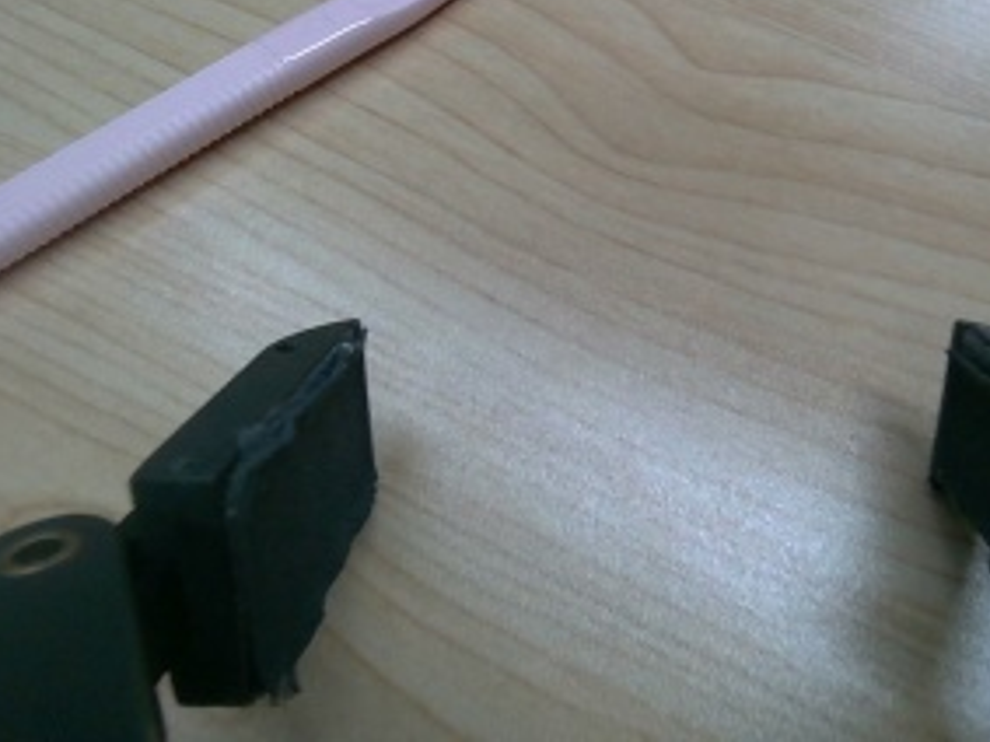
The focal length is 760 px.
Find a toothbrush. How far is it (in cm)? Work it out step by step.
Position in the image: (197, 96)
Opposite edges: (202, 68), (237, 129)
Size in the image = √((237 − 202)² + (129 − 68)²) = 70 px
Physical size ≈ 1.2 cm
Distance = focal length × physical size / size in the image = 760 × 1.2 / 70 = 13.0 cm
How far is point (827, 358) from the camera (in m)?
0.113
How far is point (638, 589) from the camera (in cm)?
9.8
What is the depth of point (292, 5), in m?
0.150
